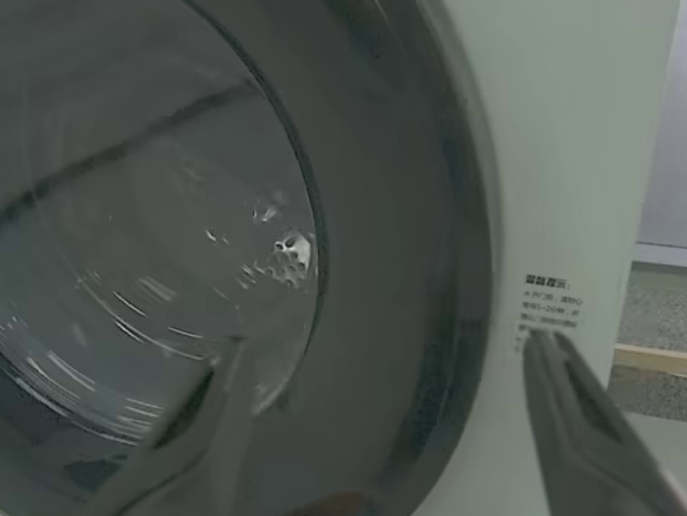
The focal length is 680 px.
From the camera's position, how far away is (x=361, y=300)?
348mm

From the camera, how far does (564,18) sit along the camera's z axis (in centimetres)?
29.5

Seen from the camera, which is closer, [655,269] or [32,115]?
[32,115]

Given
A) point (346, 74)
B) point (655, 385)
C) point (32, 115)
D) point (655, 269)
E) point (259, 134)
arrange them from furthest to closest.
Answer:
point (655, 269) > point (655, 385) > point (32, 115) > point (259, 134) > point (346, 74)

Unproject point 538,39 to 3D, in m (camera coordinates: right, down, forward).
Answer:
(0.087, -0.099, 0.302)

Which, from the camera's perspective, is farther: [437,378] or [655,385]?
[655,385]

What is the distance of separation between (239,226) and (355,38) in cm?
17.5

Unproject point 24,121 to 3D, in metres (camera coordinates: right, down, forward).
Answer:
(-0.209, -0.090, 0.458)

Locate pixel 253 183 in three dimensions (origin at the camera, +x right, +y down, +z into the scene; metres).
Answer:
(-0.054, -0.045, 0.410)

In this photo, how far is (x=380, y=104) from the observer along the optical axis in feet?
0.970

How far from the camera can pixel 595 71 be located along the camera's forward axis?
0.979 feet

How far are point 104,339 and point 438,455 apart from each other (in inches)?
10.96

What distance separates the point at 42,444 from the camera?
1.557 ft

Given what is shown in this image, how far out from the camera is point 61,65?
42.9 cm

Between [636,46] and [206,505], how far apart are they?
27.8 centimetres

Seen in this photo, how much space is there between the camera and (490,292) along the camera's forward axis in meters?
0.300

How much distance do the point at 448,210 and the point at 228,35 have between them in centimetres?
13.9

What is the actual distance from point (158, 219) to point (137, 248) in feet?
0.099

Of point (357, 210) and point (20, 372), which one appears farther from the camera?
point (20, 372)

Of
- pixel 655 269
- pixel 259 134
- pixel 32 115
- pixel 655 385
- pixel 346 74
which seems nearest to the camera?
pixel 346 74

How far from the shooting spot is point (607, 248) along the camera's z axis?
0.324 m

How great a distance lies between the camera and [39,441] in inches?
18.71

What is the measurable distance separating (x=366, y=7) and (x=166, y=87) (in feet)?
0.581
